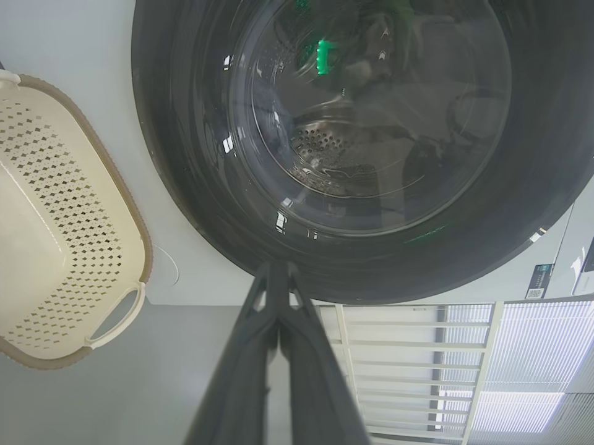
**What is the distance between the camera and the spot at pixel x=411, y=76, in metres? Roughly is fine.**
Looks like 0.35 metres.

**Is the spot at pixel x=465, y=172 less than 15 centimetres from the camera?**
No.

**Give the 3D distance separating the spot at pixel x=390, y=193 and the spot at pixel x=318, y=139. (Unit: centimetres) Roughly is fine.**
Approximately 12 centimetres.

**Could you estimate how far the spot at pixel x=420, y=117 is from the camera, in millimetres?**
361 millimetres or so.

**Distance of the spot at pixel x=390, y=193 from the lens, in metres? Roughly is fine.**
Looks like 0.40 metres.

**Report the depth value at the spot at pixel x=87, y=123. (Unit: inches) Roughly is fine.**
Close to 15 inches.

